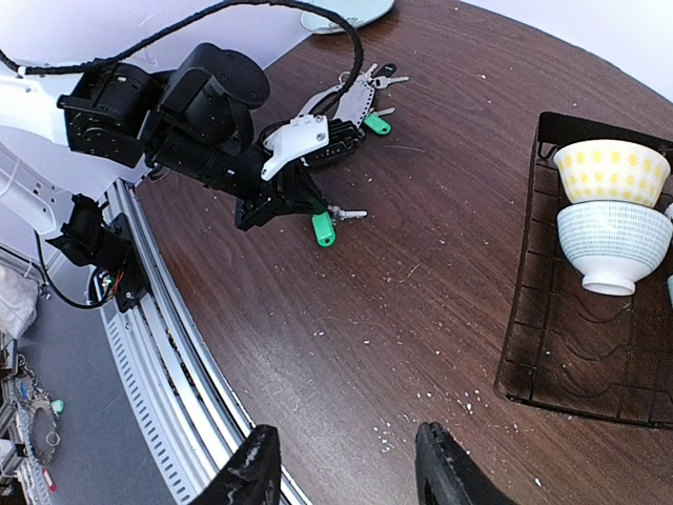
The picture puts the black tray @ column 521, row 305 at a depth of 316mm.
In this image, the depth of pixel column 380, row 334 is roughly 353mm.
Pixel column 380, row 334 and the black tray @ column 521, row 305 sit about 144mm from each other.
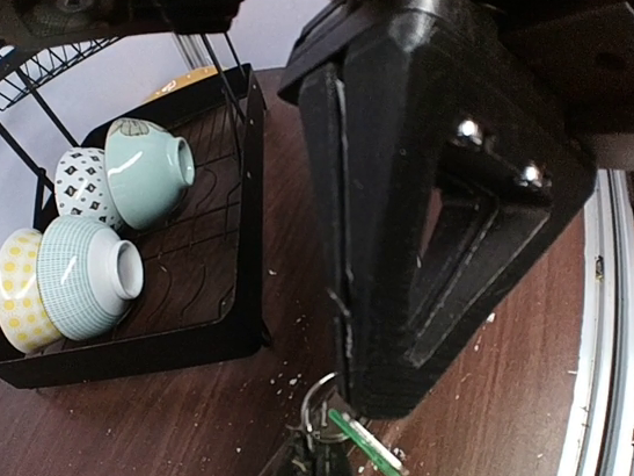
The picture puts the black tray @ column 174, row 336 at a depth of 226mm.
In this image, the depth of pixel column 298, row 57 is roughly 102mm.
The black tray @ column 174, row 336 and pixel column 341, row 246 sit about 185mm from each other.
